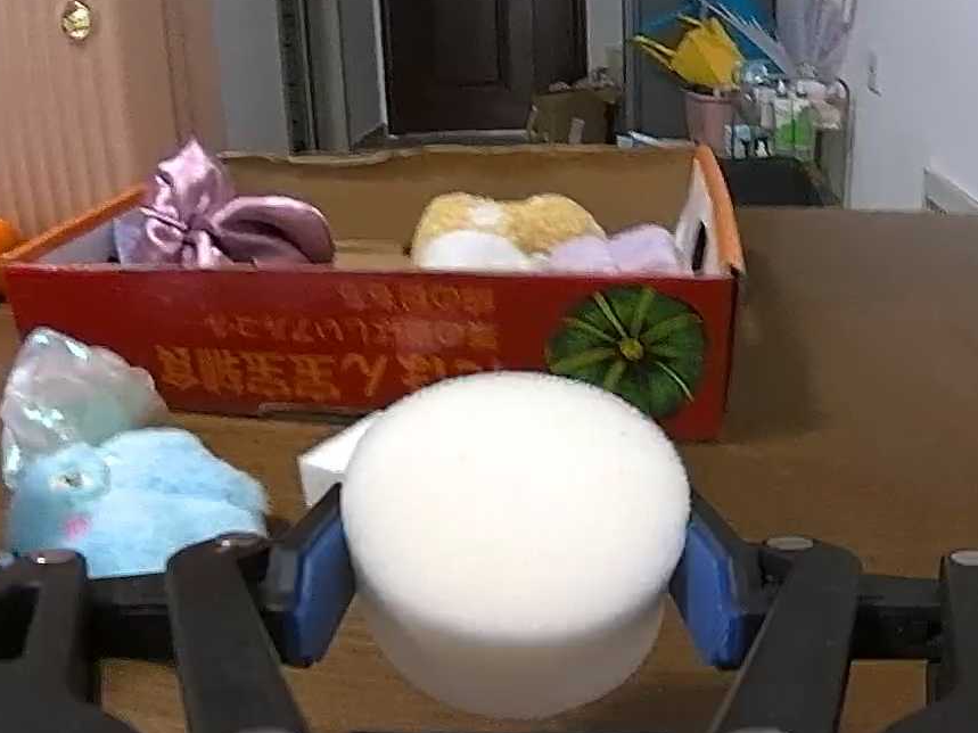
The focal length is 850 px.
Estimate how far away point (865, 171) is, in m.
1.837
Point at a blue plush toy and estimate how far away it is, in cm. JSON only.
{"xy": [132, 495], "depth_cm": 23.4}
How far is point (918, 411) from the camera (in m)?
0.336
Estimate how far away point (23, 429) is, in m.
0.271
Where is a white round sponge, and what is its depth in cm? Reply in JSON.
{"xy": [514, 529], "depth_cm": 11.4}
